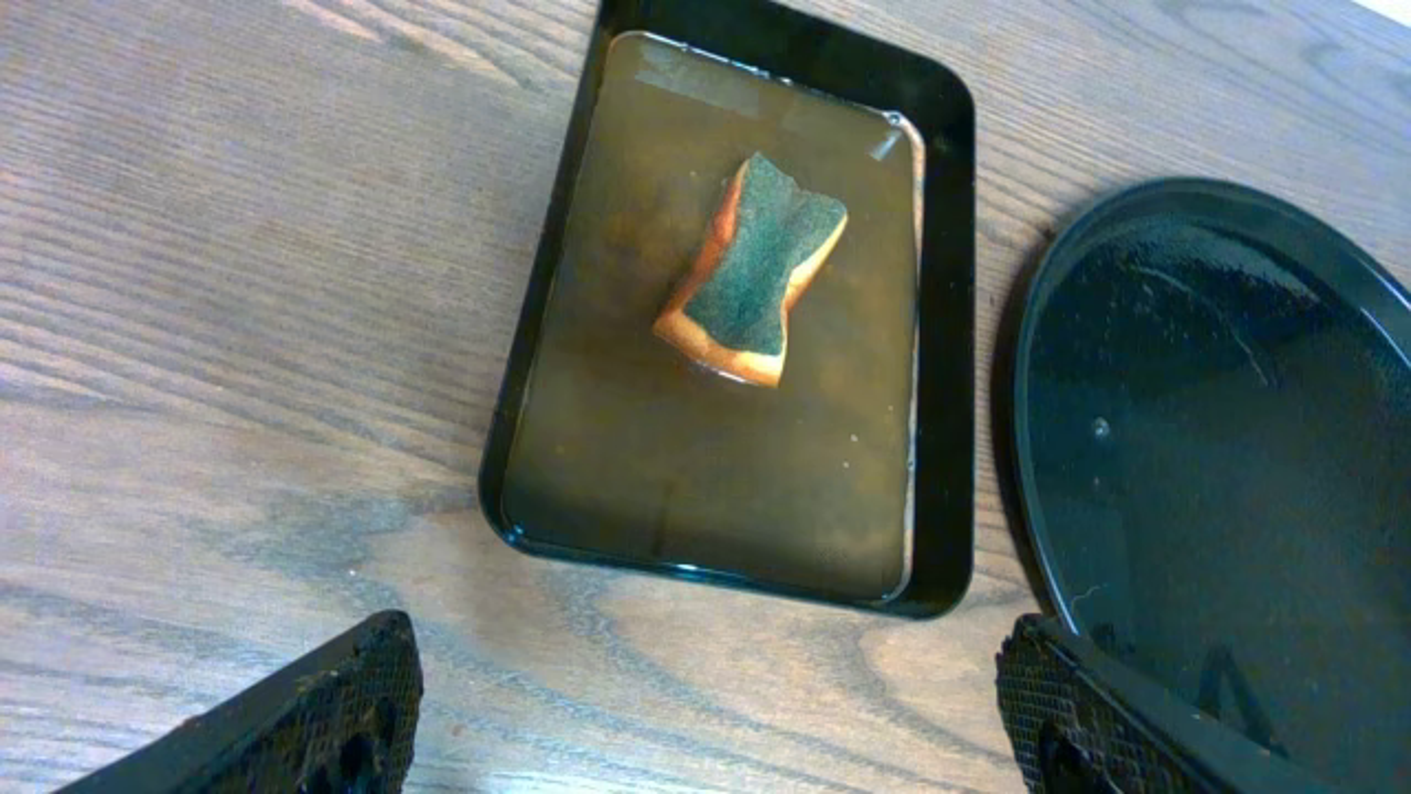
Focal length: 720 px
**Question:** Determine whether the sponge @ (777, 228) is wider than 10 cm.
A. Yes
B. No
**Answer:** B

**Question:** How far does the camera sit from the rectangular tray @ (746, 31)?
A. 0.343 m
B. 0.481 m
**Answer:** A

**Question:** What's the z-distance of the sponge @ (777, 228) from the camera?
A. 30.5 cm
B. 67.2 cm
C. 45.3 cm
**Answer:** A

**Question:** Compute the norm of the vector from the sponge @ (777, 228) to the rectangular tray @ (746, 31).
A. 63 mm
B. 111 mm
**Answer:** B

